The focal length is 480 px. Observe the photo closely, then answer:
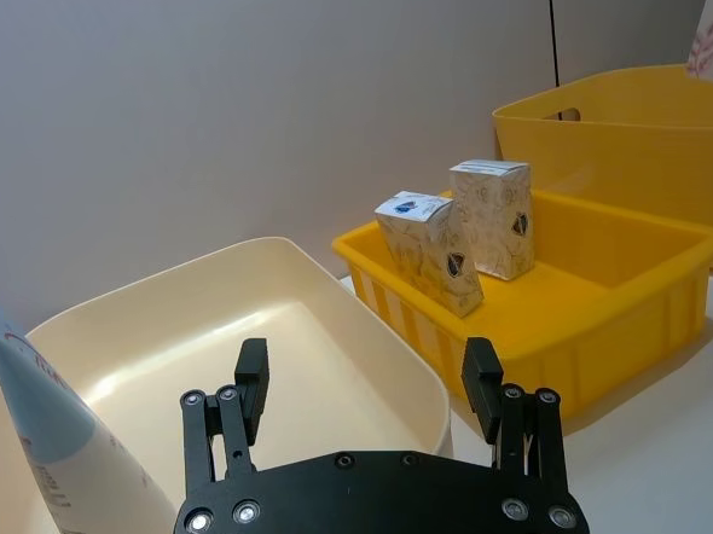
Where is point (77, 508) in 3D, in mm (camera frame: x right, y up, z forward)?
(-118, -102, 198)

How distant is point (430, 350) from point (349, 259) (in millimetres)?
110

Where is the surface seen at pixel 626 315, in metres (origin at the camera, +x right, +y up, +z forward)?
(0.144, -0.026, 0.253)

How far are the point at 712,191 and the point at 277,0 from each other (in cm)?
38.3

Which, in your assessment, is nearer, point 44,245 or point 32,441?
point 32,441

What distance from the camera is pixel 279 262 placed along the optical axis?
467 millimetres

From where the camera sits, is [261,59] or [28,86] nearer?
[28,86]

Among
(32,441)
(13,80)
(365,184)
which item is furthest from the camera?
(365,184)

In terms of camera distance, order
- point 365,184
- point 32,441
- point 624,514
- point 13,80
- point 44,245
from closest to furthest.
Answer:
point 32,441, point 624,514, point 13,80, point 44,245, point 365,184

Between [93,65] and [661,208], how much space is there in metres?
0.475

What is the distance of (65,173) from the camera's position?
0.397 meters

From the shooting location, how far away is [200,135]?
430 mm

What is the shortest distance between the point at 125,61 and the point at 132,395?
28.7 centimetres

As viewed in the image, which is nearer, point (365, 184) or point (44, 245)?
point (44, 245)

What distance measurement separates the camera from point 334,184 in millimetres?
498

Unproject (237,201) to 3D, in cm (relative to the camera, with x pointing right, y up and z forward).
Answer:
(-11.6, 6.4, 46.3)

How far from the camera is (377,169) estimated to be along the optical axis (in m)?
0.513

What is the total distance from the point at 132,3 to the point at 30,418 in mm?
340

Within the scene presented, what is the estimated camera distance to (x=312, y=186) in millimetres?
489

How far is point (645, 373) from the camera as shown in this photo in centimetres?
29.8

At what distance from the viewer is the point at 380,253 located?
44.9 centimetres

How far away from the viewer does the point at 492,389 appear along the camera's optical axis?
161 millimetres

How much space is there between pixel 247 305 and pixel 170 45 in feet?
0.807
